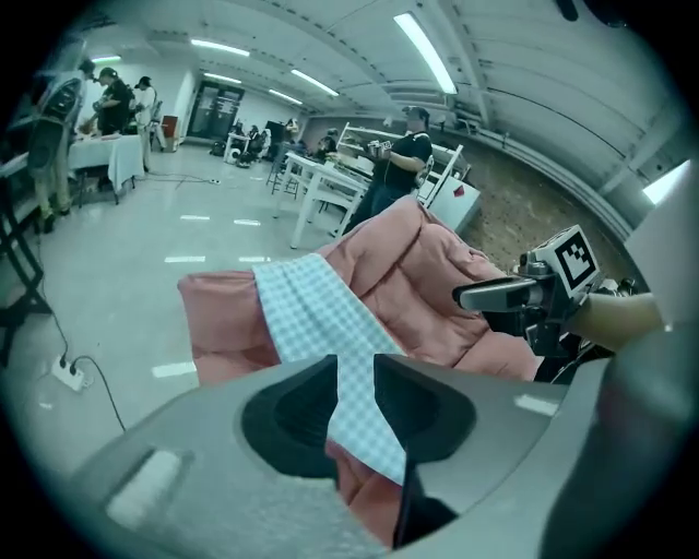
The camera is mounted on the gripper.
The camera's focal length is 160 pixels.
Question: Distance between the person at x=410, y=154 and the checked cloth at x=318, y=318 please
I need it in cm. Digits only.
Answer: 168.8

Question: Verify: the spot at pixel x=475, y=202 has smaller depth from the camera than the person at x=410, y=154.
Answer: No

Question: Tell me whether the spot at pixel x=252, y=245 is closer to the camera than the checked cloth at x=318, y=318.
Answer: No

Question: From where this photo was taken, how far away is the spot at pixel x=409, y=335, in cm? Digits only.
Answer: 43.9

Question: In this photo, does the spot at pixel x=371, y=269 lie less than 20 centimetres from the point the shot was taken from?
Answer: No

